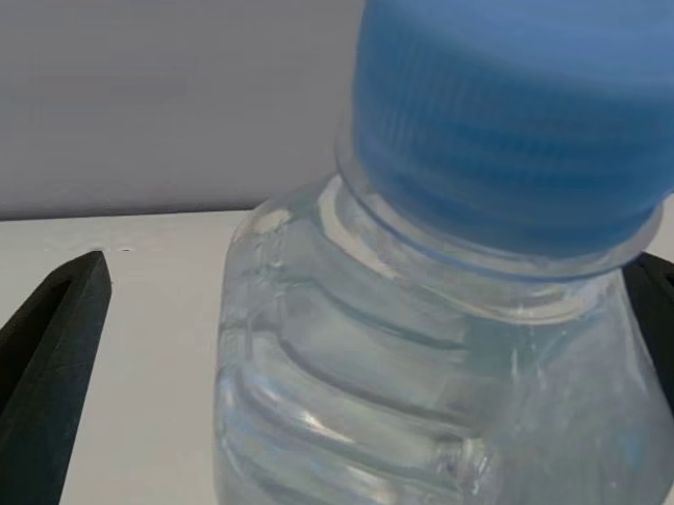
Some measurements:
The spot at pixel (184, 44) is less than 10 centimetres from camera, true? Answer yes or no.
No

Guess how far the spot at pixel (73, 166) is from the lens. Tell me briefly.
Roughly 27.0 centimetres from the viewpoint.

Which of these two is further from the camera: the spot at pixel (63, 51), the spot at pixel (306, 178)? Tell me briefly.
The spot at pixel (306, 178), by depth.

